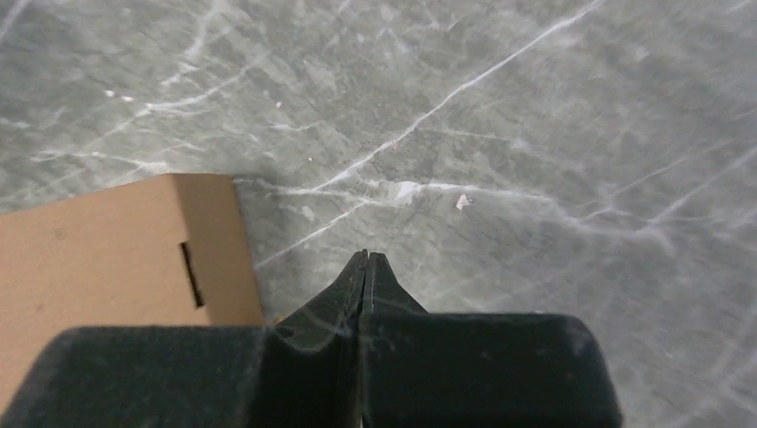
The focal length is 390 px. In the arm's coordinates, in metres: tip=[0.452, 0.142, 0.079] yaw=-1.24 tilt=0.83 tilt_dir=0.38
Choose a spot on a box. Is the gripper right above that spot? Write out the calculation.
Box: at (124, 256)
Where the gripper would land: (382, 240)
Offset right in the picture ≈ -0.111 m
Offset up in the picture ≈ -0.002 m
Picture right, in the arm's axes = (cos(yaw), sin(yaw)) = (cos(-1.24), sin(-1.24)) = (0.325, -0.946)
Picture up, in the arm's axes = (-sin(yaw), cos(yaw)) = (0.946, 0.325)
Move = offset right × picture right + offset up × picture up = -0.111 × (0.325, -0.946) + (-0.002) × (0.946, 0.325) = (-0.038, 0.104) m
Target = tip + move = (0.452, 0.142) + (-0.038, 0.104) = (0.414, 0.246) m
Distance to move = √((-0.038)² + 0.104²) = 0.111 m
Lined up (within 0.02 m)? 0.111 ≥ 0.02, so no
